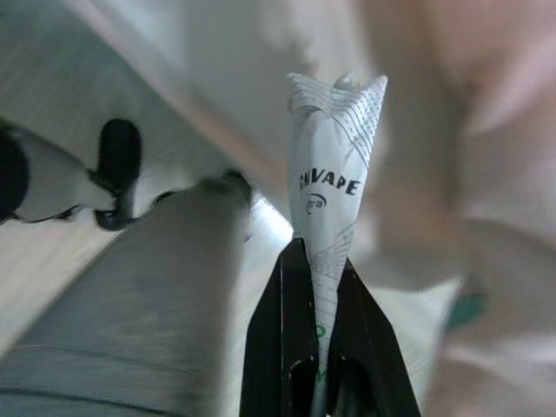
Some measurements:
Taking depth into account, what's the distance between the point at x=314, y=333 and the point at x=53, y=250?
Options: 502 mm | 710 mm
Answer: 710 mm
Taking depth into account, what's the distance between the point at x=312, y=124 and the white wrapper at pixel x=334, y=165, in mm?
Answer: 13 mm
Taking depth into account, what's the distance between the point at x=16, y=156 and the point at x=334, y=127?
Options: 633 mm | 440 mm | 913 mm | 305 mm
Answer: 305 mm
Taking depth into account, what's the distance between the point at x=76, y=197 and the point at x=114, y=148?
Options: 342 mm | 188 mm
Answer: 188 mm
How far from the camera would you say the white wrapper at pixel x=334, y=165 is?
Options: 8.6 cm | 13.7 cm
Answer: 8.6 cm
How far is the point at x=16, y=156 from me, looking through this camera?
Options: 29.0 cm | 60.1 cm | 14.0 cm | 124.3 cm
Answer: 29.0 cm
